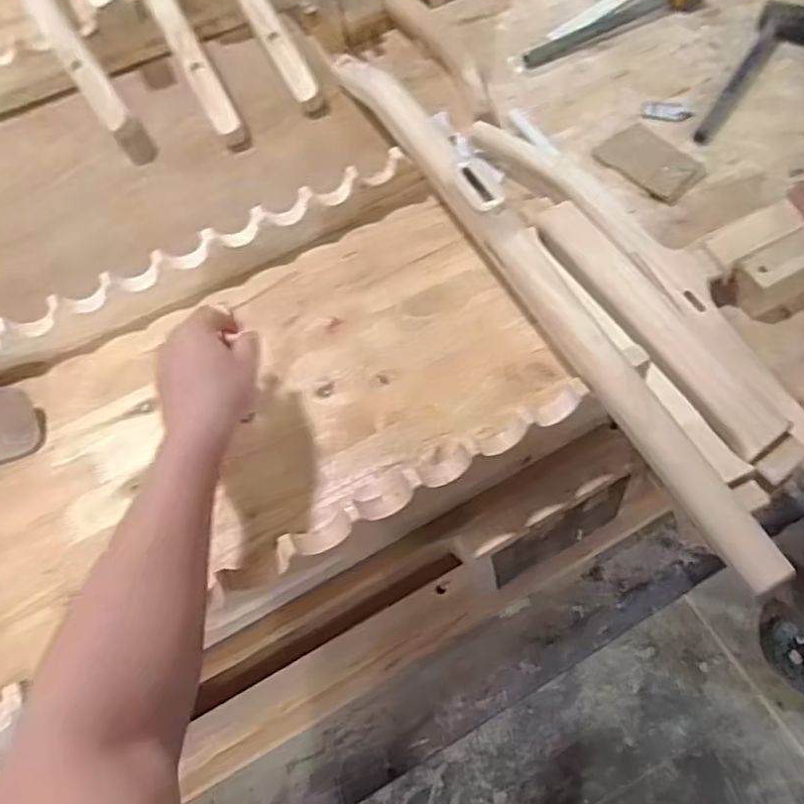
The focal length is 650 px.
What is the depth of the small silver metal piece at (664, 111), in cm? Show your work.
Edges: (641, 111), (692, 113)
Actual size: about 7.9 cm
Size in pixels = sqrt((692 - 641)^2 + (113 - 111)^2) = 51 px
Depth = focal length * actual size / size in pixels = 650 * 7.9 / 51 = 100.7 cm
